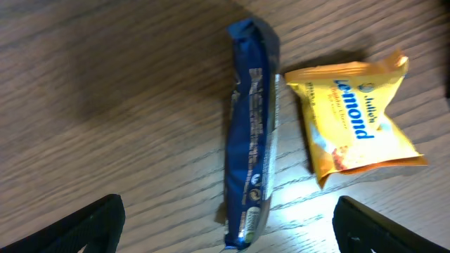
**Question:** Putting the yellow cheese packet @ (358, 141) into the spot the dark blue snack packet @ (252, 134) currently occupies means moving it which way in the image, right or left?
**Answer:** left

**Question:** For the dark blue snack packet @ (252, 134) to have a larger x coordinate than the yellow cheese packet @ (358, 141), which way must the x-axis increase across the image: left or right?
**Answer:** left

